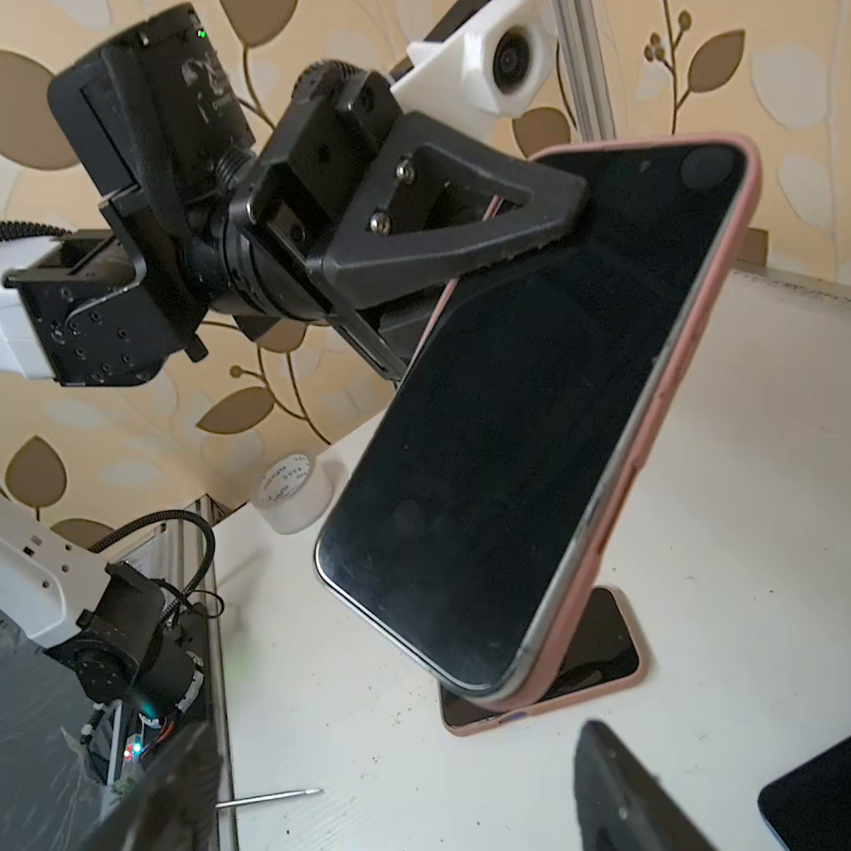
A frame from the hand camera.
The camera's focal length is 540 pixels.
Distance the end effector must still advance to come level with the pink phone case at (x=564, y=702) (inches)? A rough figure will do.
around 8 inches
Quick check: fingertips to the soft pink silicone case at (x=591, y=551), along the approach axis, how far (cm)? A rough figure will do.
around 4 centimeters
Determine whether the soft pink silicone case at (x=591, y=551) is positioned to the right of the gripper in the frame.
yes
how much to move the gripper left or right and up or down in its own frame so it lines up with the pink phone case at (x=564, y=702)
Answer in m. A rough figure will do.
right by 0.12 meters, down by 0.23 meters
